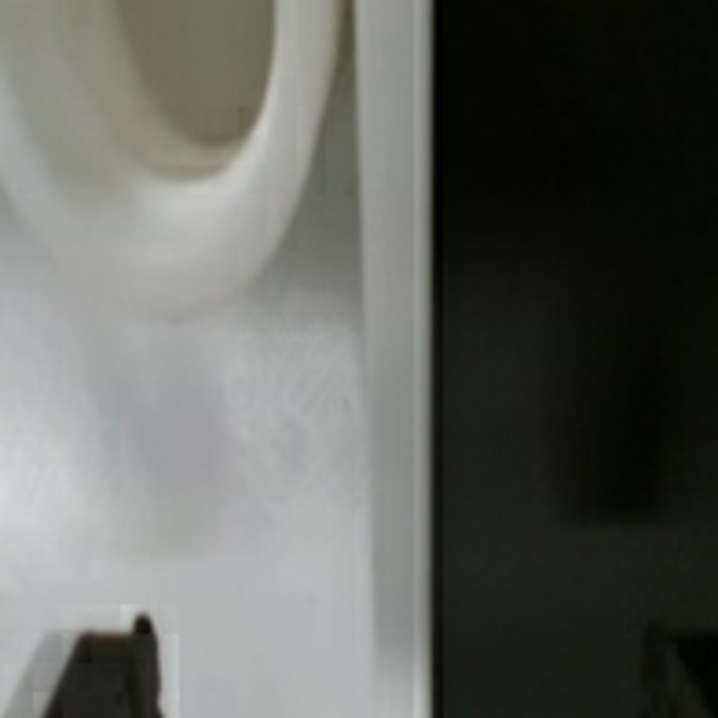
### Please report the distance between the lens and pixel x=712, y=192.
8.5 cm

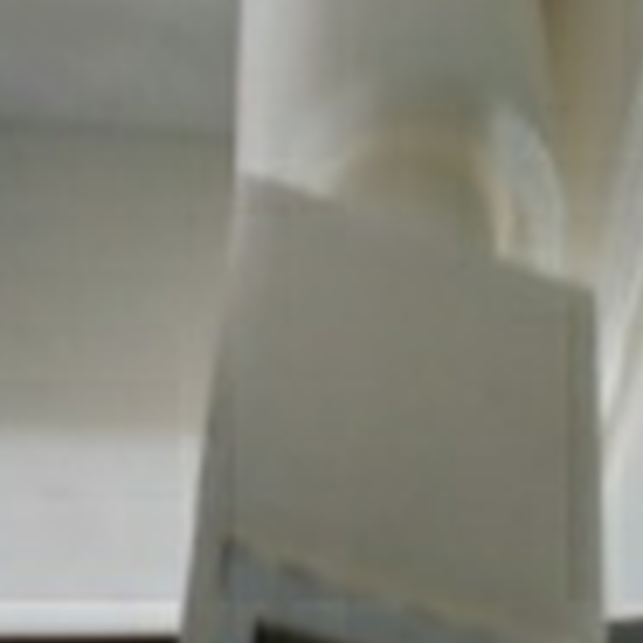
### Please report the distance between the lens and pixel x=632, y=114.
9.7 cm

